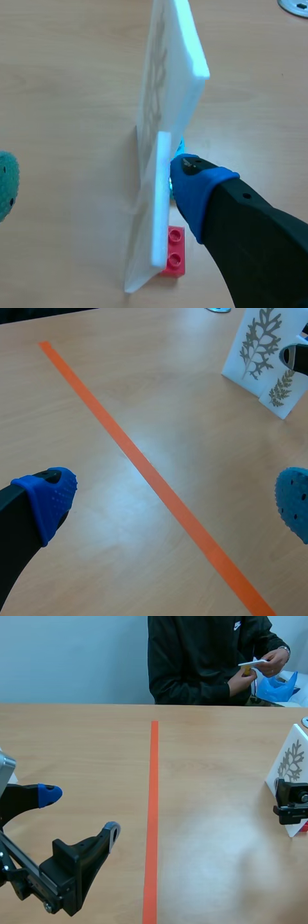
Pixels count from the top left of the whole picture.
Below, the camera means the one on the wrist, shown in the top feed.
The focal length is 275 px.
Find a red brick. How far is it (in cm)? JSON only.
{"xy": [175, 251], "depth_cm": 19.4}
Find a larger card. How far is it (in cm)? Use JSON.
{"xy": [171, 53], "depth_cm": 12.0}
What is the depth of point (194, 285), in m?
0.20
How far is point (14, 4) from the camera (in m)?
0.39
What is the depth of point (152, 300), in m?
0.19
